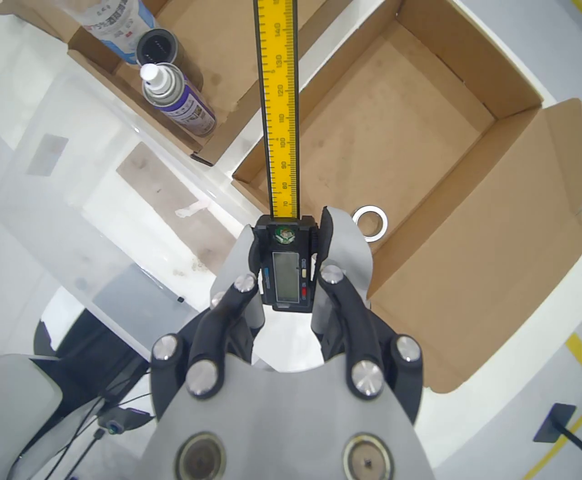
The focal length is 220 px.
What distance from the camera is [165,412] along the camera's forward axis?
51 mm

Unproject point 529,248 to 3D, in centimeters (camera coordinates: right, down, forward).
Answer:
(33.8, 2.5, 28.6)

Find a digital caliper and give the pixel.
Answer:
[281,114]

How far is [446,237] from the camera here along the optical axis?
0.246m

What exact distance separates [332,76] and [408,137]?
0.431 feet

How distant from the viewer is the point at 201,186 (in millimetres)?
305

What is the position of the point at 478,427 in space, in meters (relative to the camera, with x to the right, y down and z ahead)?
(0.338, 0.354, 0.349)

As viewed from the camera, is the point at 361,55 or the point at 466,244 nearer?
the point at 466,244

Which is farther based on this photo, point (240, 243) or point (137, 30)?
point (137, 30)

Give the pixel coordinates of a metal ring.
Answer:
(370, 222)

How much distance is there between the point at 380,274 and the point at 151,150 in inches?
13.95

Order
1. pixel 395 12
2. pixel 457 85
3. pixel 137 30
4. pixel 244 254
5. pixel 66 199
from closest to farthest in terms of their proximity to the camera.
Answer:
pixel 244 254, pixel 137 30, pixel 395 12, pixel 457 85, pixel 66 199

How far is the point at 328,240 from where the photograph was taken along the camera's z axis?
0.103 metres

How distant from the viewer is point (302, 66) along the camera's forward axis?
28.7cm

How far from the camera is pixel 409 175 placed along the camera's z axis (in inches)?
11.75

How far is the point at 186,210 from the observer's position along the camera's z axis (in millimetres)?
309

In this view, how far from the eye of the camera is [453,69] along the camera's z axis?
0.905 feet

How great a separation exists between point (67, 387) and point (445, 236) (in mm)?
1208

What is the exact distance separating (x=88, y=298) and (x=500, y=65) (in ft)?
1.784
